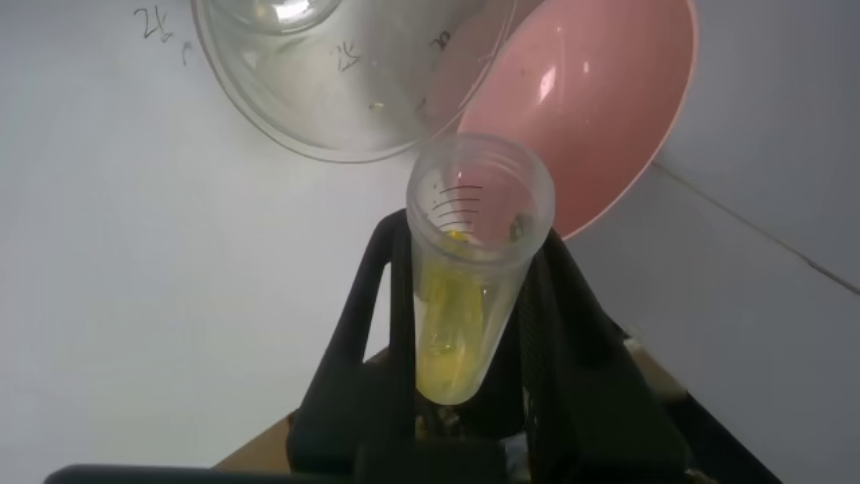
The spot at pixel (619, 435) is 19.8 cm above the tabletop.
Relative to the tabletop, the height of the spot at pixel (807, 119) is 10.7 cm.
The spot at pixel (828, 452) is 24.6 cm above the tabletop.
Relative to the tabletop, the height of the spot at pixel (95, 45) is 0.0 cm.
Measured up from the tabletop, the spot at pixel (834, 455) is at 25.0 cm.
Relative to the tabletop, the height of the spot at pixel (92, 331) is 0.0 cm.
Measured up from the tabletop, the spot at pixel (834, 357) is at 19.8 cm.
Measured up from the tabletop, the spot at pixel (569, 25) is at 2.0 cm.
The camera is 20.8 cm above the tabletop.
